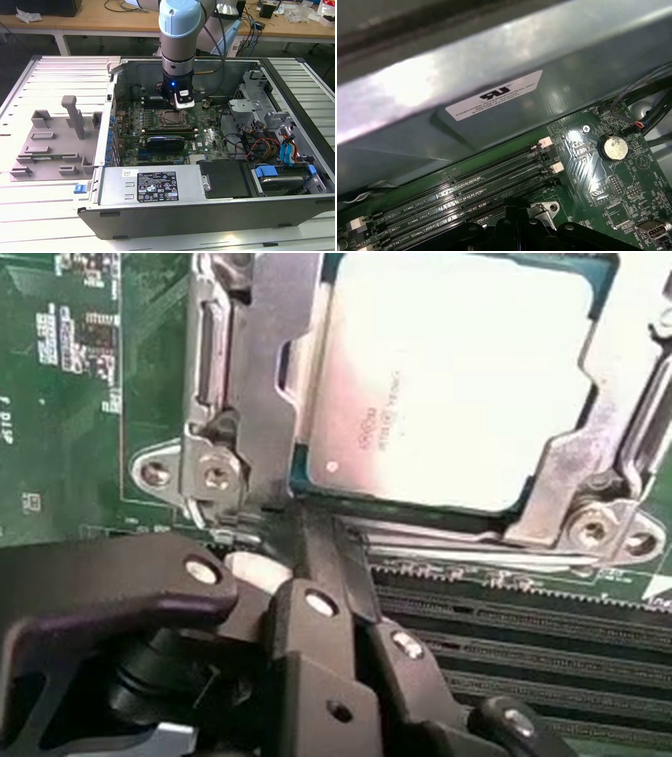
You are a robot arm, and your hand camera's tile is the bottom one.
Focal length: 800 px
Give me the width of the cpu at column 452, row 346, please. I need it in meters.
0.044 m

